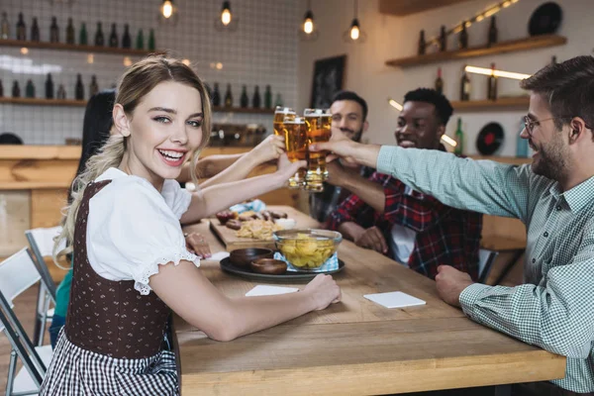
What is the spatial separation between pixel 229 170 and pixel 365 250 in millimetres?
665

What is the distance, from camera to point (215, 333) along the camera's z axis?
1142 millimetres

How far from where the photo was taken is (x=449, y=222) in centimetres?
238

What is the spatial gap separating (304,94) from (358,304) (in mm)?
5898

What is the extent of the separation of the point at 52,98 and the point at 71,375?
18.0 feet

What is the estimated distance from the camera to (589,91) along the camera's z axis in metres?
1.42

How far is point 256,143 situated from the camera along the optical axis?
6.27 metres

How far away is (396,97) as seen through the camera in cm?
523

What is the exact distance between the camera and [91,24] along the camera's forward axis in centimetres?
635

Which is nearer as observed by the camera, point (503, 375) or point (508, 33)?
point (503, 375)

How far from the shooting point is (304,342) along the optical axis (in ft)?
3.77

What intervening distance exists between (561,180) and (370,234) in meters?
0.89

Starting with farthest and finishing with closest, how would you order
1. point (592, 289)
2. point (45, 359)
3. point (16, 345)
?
1. point (45, 359)
2. point (16, 345)
3. point (592, 289)

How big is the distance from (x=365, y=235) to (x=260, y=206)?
997 mm

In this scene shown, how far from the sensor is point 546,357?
1143 mm

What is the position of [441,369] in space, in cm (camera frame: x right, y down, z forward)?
(28, 33, 108)

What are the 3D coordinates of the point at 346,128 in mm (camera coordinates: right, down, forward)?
(315, -440, 3518)

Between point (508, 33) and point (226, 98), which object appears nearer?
point (508, 33)

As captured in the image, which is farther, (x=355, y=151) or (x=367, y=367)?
(x=355, y=151)

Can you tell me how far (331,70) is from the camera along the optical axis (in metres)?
6.35

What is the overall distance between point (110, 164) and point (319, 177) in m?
0.85

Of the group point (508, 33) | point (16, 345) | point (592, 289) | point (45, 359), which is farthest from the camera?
point (508, 33)

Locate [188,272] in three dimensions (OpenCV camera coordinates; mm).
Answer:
(-223, 154, 1149)
